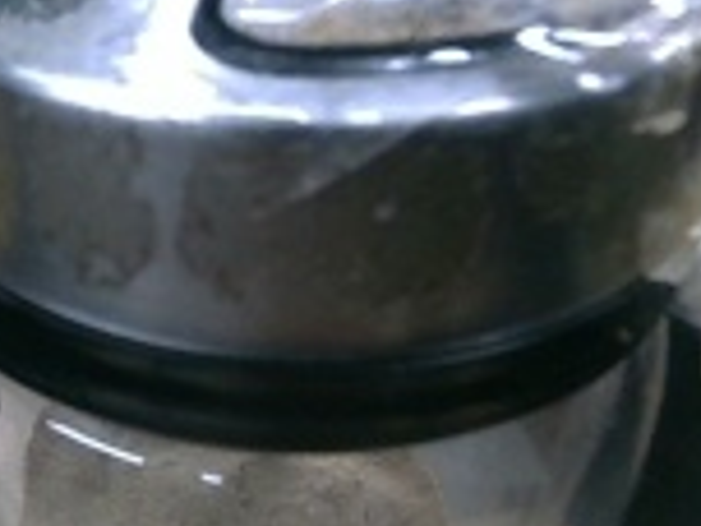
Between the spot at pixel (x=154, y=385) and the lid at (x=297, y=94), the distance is 2 cm.
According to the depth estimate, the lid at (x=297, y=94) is 5 cm from the camera.
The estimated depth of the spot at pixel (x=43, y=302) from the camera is 6 cm.
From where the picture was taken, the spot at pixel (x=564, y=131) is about 5 cm away.
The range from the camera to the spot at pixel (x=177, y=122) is 5 cm.
